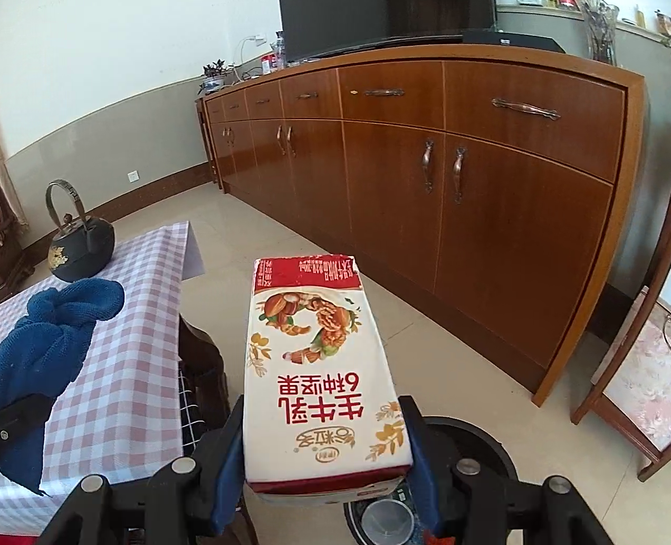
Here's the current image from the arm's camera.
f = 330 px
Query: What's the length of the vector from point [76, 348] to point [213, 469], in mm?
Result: About 129 millimeters.
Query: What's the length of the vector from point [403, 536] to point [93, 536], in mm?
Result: About 514 millimeters.
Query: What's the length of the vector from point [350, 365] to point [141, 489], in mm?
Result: About 76 millimeters.
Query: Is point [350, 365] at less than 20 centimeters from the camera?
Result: Yes.
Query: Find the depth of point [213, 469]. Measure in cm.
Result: About 6.7 centimeters.
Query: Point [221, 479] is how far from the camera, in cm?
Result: About 6.5 centimeters.
